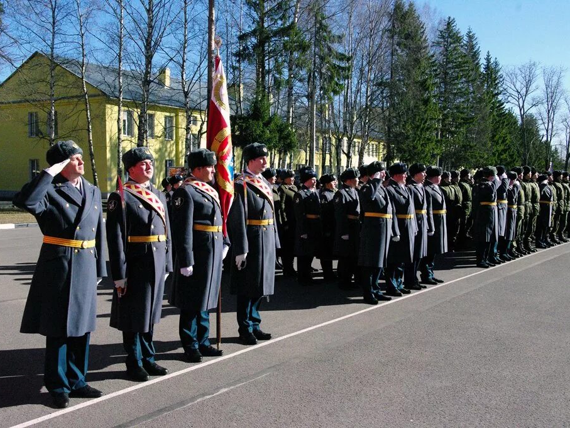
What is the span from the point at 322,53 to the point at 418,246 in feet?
73.7

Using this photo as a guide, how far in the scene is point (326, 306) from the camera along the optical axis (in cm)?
746

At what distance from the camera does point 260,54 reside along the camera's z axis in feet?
90.0

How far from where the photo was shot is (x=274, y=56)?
27.8 m

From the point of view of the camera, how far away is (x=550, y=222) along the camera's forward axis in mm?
14113

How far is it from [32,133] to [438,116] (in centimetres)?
2919

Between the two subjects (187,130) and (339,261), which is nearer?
(339,261)

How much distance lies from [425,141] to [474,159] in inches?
419

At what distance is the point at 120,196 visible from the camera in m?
4.45

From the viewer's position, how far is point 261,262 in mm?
5769

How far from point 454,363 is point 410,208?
358cm

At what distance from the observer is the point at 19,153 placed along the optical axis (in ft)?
129

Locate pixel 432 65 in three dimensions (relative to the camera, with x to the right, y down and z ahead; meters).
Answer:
(11.24, -11.32, 42.53)

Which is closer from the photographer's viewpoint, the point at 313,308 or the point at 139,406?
the point at 139,406

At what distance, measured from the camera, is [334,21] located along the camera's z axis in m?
31.4

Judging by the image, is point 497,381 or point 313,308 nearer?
point 497,381

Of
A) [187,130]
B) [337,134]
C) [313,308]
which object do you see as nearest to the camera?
[313,308]

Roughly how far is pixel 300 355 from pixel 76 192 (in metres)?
2.54

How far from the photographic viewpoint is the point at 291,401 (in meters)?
4.16

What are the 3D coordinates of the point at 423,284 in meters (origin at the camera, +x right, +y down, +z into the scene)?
(2.24, 1.14, 9.02)

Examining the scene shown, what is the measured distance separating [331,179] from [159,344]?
4.96 meters

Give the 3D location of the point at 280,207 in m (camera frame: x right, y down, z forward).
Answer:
(-0.08, -0.12, 10.16)

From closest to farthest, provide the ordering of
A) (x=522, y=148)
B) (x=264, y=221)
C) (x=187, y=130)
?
(x=264, y=221)
(x=187, y=130)
(x=522, y=148)
